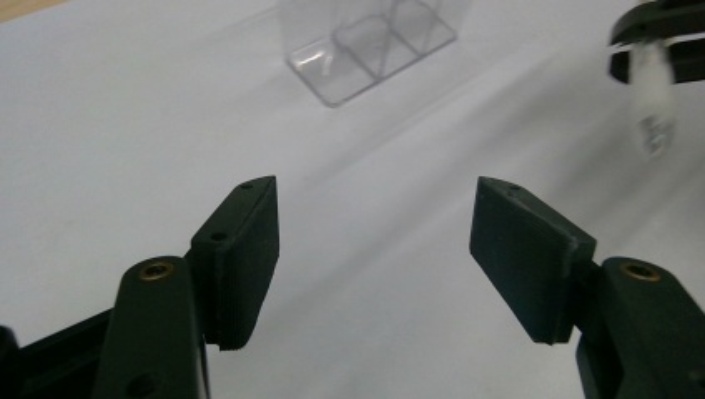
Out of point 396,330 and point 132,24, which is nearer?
point 396,330

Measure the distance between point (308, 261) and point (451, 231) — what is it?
3.32 inches

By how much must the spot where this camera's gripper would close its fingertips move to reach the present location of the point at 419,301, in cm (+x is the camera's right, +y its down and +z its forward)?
(2.6, 4.7, 7.9)

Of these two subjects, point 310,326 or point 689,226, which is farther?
point 689,226

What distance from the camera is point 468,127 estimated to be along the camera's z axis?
0.245 metres

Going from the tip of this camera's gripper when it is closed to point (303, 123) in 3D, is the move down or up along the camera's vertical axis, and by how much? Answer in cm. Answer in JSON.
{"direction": "up", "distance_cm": 5.7}

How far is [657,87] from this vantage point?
0.142 m

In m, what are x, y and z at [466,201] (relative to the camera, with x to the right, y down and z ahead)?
(0.069, 0.001, 0.220)

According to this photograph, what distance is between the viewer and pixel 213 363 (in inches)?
6.85

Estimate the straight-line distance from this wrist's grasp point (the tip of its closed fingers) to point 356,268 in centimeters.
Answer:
9.0

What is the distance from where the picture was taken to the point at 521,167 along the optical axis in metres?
0.234

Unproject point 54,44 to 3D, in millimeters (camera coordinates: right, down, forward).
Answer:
(-212, -110, 254)

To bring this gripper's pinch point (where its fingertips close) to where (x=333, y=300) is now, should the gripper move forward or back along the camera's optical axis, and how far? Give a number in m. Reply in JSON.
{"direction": "forward", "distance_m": 0.077}

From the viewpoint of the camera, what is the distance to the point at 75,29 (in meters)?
0.261

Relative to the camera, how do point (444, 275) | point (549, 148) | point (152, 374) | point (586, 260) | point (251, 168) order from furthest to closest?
point (549, 148), point (251, 168), point (444, 275), point (586, 260), point (152, 374)

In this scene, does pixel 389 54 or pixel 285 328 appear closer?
pixel 285 328

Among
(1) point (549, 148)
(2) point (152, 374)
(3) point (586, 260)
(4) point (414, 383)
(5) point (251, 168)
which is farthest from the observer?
(1) point (549, 148)

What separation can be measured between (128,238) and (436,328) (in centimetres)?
17.3

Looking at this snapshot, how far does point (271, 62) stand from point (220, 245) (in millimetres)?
218

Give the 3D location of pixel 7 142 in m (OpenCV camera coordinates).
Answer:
(-0.209, -0.035, 0.217)

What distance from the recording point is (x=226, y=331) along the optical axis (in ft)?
0.248

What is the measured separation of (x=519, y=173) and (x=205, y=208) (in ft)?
0.640

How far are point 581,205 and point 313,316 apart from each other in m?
0.177

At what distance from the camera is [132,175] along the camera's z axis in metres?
0.213

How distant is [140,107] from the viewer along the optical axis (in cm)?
23.5

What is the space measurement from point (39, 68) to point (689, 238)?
0.435m

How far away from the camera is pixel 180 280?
0.067m
